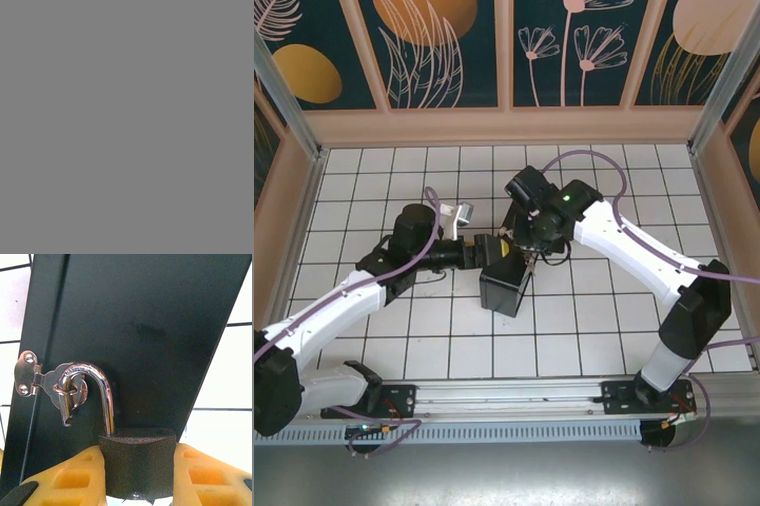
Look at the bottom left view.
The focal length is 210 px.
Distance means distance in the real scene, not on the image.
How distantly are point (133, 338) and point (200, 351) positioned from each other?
27mm

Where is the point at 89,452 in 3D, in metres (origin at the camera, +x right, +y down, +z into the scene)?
(-0.015, 0.029, 0.084)

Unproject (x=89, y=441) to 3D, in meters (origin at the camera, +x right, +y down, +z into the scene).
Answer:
(-0.017, 0.030, 0.100)

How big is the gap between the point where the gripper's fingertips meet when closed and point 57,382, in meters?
0.050

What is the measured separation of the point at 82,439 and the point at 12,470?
1.89 inches

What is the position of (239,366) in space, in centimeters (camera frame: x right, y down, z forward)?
(13.2, -1.6, 23.6)

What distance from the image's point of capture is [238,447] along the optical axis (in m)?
0.252

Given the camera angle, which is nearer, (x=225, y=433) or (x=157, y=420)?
(x=157, y=420)

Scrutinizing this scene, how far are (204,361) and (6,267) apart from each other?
331mm

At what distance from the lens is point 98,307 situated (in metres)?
0.085

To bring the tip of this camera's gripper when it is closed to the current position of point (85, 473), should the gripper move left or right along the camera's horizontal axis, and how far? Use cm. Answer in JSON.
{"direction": "left", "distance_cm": 1.9}

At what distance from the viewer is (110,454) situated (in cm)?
8.2

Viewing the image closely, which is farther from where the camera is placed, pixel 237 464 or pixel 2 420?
pixel 2 420

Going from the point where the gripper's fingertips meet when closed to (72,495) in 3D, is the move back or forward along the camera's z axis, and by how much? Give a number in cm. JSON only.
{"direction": "back", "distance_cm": 3.4}

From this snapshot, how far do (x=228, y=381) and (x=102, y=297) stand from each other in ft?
0.683

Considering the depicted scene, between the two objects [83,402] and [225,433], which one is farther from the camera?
[225,433]

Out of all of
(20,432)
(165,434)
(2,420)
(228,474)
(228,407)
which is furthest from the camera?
(2,420)

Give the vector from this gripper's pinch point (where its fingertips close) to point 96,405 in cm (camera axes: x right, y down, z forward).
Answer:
(-1.9, -2.4, 0.1)

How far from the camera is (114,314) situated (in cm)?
8.4

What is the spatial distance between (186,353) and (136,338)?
21 mm

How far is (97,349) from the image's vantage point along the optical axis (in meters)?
0.088

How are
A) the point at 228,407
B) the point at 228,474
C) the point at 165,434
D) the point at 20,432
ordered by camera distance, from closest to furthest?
the point at 228,474 < the point at 165,434 < the point at 20,432 < the point at 228,407

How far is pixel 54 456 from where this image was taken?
0.352 feet

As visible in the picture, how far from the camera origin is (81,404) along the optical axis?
0.095 metres

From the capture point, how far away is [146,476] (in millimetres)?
80

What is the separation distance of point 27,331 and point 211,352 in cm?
8.0

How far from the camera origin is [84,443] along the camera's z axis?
0.332ft
